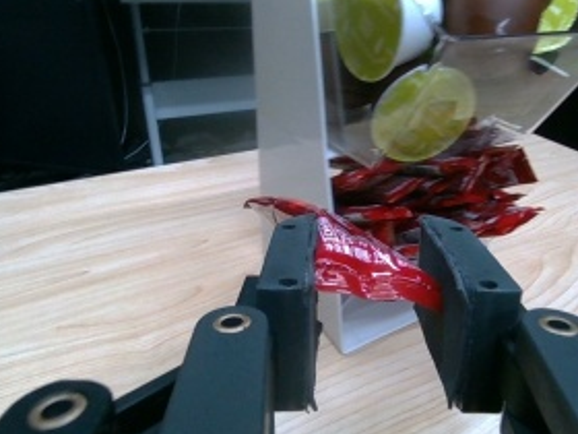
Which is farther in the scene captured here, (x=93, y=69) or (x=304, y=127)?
(x=93, y=69)

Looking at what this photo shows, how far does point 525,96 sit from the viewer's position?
0.741 ft

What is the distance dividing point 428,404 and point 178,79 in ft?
5.99

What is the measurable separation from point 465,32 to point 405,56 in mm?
28

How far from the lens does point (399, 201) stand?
0.800 ft

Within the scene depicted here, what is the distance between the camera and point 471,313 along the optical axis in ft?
0.24

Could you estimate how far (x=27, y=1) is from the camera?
1399mm

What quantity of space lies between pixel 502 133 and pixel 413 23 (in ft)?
0.35

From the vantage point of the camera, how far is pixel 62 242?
0.40 meters

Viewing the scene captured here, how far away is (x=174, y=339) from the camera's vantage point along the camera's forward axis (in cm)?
30.3

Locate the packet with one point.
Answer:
[362, 261]

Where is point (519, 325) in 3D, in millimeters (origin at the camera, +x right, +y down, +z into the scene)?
(37, 18, 69)

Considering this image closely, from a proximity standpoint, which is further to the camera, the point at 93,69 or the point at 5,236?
the point at 93,69

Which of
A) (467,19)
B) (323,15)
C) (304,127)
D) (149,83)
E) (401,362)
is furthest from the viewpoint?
(149,83)

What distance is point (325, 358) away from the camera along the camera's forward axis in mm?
287

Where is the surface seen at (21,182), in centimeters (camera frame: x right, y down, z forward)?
(-100.1, -12.7, 175.5)

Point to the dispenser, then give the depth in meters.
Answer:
(285, 104), 0.275 meters

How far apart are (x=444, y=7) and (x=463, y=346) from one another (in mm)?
167

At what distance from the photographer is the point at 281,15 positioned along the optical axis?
0.834 ft
